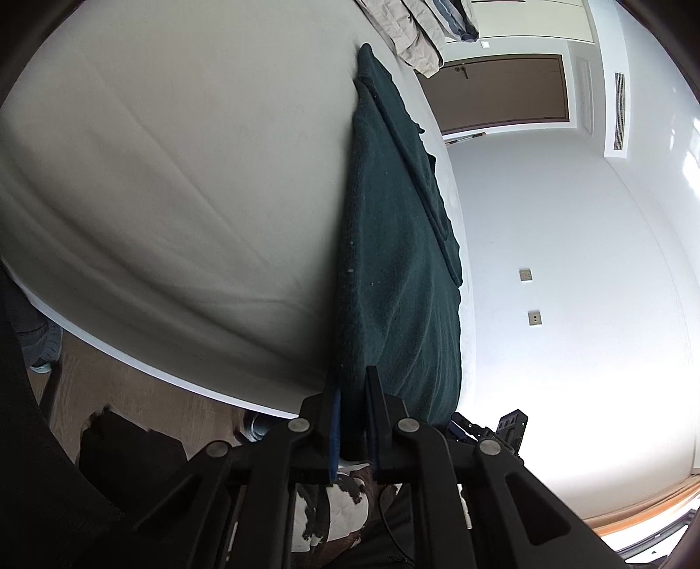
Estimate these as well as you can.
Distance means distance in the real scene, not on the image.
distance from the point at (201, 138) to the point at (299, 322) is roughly 0.089m
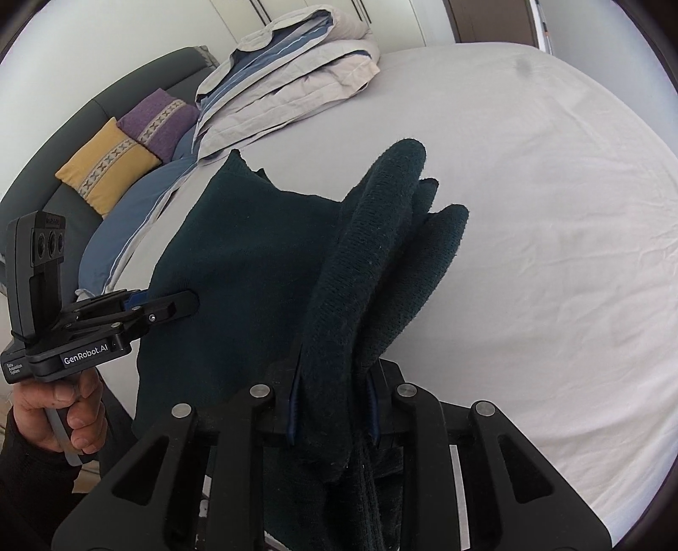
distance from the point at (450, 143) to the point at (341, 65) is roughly 0.439m
